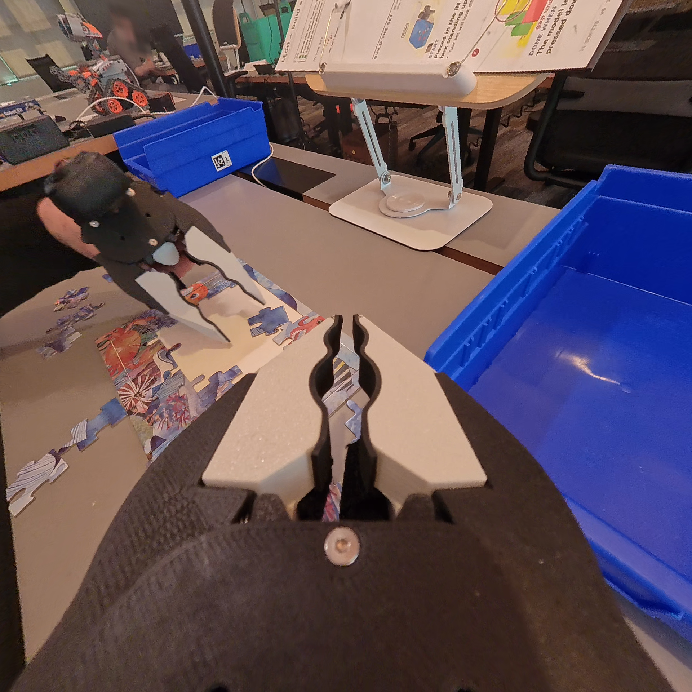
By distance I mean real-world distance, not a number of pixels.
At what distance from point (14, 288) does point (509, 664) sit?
459mm

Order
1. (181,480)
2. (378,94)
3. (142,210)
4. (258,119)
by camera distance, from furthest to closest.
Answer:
(258,119), (378,94), (142,210), (181,480)

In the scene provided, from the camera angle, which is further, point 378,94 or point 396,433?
point 378,94

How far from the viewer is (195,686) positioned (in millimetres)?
36

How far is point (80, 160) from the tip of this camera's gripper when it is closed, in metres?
0.197

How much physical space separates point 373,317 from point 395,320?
0.086ft

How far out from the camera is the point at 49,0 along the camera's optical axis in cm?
445.1

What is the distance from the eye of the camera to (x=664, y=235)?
262mm

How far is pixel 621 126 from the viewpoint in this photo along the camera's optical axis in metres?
0.922

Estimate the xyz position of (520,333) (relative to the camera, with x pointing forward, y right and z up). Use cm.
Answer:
(28.4, 17.0, 1.2)

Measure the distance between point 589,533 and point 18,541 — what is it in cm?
39.4

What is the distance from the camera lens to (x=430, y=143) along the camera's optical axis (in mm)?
2292

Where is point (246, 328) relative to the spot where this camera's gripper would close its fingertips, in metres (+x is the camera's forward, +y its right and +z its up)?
(0.195, -0.119, 0.006)

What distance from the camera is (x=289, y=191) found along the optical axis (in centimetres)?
59.0

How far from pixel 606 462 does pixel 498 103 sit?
1.032 feet

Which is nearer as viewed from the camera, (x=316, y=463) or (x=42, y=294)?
(x=316, y=463)

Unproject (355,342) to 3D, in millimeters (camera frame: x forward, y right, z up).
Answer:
(129, 4, 1)

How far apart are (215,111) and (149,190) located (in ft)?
2.353

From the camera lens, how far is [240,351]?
32.4cm

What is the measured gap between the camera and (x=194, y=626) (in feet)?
0.134

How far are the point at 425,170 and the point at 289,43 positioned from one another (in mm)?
2204

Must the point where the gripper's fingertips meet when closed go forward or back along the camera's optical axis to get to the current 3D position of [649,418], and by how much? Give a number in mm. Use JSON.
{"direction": "forward", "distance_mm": 66}

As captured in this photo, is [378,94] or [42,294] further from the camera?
[42,294]

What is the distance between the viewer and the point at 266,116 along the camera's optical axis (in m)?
2.433

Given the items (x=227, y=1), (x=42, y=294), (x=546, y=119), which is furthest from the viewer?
(x=227, y=1)

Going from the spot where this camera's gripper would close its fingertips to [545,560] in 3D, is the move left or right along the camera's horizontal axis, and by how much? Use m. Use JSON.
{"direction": "right", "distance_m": 0.035}

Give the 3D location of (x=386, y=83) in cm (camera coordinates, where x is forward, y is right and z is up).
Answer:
(32.0, 4.4, 28.9)
